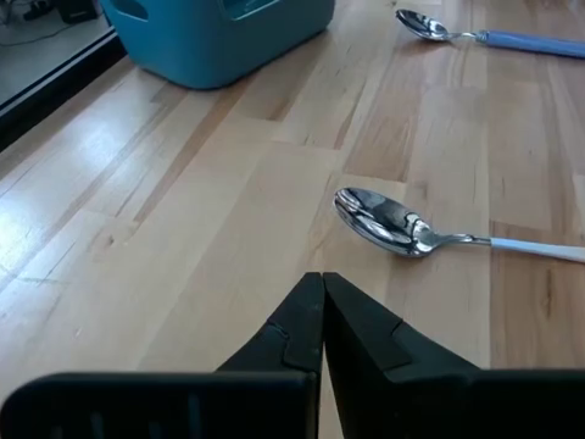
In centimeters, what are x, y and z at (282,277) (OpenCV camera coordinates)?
(-0.5, 2.8, 18.9)

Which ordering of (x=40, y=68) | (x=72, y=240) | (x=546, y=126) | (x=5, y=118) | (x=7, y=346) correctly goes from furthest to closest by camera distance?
(x=40, y=68) → (x=5, y=118) → (x=546, y=126) → (x=72, y=240) → (x=7, y=346)

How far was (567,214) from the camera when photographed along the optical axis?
0.205 m

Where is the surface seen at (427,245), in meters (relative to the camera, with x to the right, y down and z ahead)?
(0.065, 0.013, 0.191)

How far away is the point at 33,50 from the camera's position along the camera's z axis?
2614 mm

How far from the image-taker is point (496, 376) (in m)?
0.035

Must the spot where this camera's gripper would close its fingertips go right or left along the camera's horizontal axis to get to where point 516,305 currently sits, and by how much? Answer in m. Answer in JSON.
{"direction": "right", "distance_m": 0.088}

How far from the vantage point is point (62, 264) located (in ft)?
0.663

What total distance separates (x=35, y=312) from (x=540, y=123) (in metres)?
0.313

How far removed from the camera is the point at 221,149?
0.262 metres

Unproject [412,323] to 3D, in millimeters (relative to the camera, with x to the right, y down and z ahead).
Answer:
(51, 44, 168)

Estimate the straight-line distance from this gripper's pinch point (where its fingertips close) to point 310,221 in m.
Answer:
0.105

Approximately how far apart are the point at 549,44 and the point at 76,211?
37.4cm

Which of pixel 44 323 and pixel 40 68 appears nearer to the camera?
pixel 44 323

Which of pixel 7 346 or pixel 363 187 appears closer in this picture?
pixel 7 346

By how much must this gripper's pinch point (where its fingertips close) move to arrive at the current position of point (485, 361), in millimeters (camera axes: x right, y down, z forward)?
(67, 36, 45)

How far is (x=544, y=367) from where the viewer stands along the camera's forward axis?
15.2cm

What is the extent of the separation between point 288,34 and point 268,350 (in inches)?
13.01

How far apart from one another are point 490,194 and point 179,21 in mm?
227

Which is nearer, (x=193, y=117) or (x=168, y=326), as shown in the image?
(x=168, y=326)

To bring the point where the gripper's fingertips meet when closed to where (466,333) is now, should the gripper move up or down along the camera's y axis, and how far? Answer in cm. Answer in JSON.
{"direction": "down", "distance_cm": 2.7}

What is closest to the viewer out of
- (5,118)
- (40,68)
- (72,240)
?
(72,240)

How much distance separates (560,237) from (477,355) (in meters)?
0.083

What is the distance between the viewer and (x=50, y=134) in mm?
288

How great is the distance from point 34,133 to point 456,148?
29.9cm

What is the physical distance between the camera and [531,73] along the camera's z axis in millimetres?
305

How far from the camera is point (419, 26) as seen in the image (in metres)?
0.350
